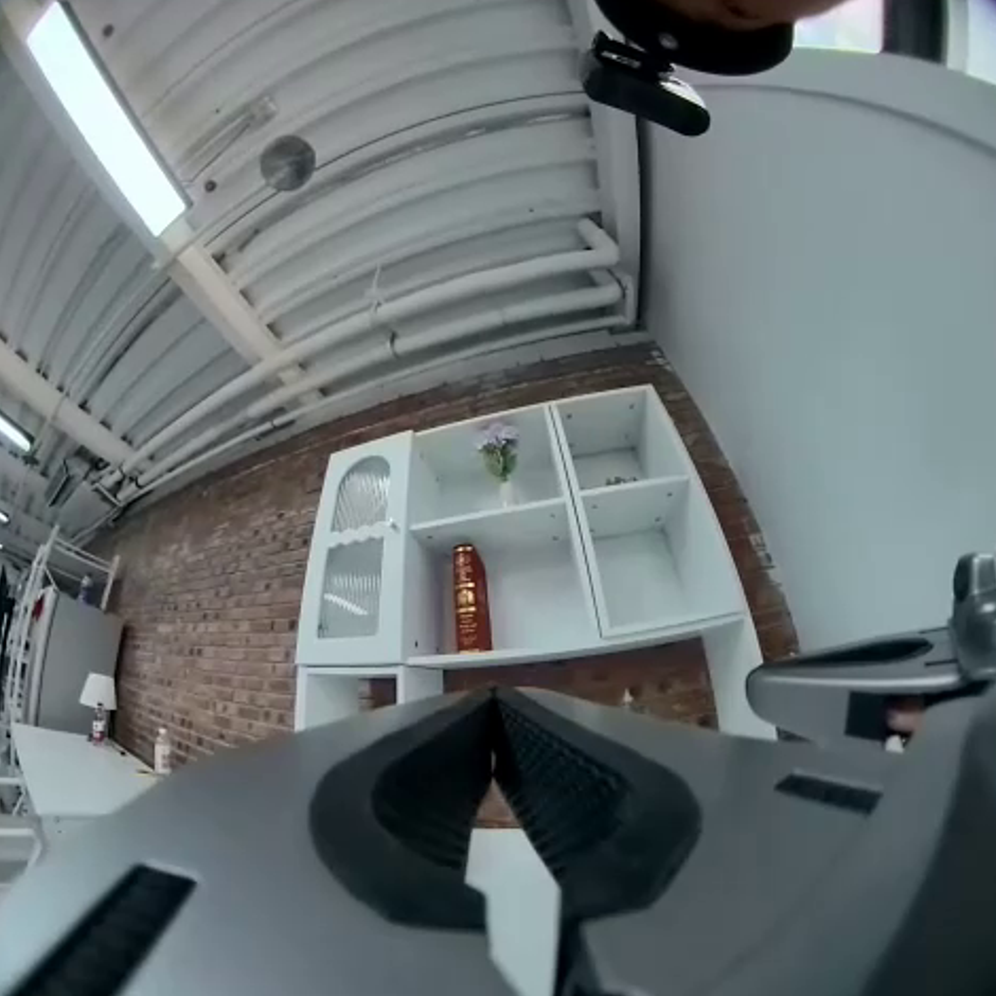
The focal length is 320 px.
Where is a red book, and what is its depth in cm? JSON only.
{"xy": [469, 598], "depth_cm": 73.3}
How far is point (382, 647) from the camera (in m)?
0.64
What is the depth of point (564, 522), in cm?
78.5
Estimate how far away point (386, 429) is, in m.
1.45
